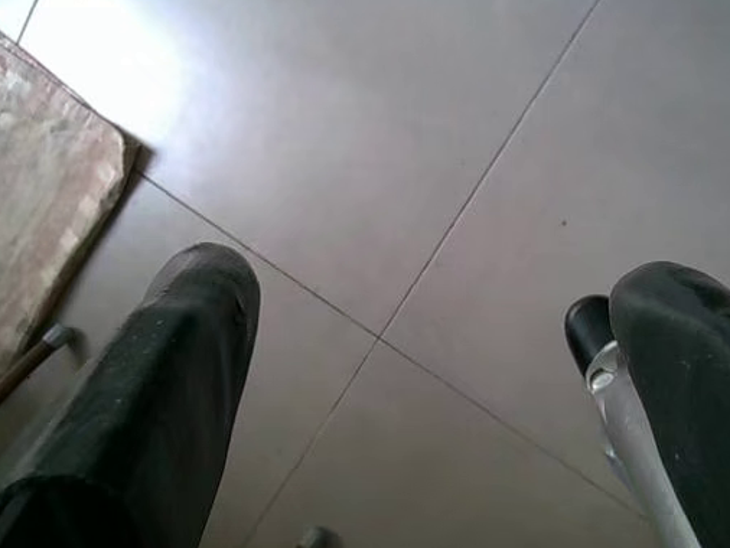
- Between the point at [189, 263] and the point at [362, 250], which is nearer the lens?
- the point at [189, 263]
- What depth would a depth sensor at the camera report for the point at [595, 68]?
- approximately 59.8 cm
- What's the depth to the point at [12, 101]?
- approximately 76.5 cm
- How far does the point at [227, 35] lie from the point of view of this shot?
- approximately 68.7 cm
- how far the point at [362, 250] from the point at [564, 483]
- approximately 35.8 cm
- Give me the depth of the point at [564, 483].
- approximately 66.9 cm
